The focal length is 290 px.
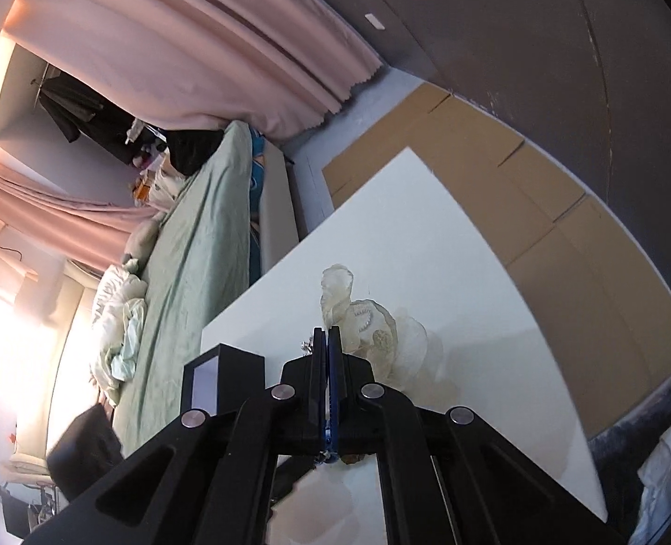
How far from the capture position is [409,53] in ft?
2.977

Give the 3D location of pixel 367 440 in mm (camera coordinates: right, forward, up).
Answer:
(9, 69, -46)

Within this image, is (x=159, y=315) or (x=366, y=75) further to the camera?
(x=366, y=75)

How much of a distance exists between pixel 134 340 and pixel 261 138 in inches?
46.77

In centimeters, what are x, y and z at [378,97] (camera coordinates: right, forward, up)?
(23.6, 129.3, 91.0)

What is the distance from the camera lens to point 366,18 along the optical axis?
88.1cm

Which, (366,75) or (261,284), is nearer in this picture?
(261,284)

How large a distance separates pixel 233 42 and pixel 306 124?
663 millimetres

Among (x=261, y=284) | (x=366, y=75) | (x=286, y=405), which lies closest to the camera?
(x=286, y=405)

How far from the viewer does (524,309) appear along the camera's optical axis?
15.1cm

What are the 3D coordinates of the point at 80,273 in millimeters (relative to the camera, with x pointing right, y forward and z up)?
(-2250, 1794, -34)

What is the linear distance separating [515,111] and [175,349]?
40.99 inches

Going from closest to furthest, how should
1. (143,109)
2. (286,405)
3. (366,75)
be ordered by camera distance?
(286,405), (143,109), (366,75)

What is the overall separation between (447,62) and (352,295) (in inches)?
35.45

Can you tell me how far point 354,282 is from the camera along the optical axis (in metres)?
0.269

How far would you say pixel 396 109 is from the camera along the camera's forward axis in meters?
1.135

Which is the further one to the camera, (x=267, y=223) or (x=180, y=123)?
(x=180, y=123)

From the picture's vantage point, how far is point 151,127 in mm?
1394

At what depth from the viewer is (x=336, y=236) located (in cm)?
31.5

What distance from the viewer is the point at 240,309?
0.400m

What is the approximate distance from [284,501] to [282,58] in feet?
5.270

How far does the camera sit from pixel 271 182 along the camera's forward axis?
1.162m

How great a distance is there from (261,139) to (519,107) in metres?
1.259
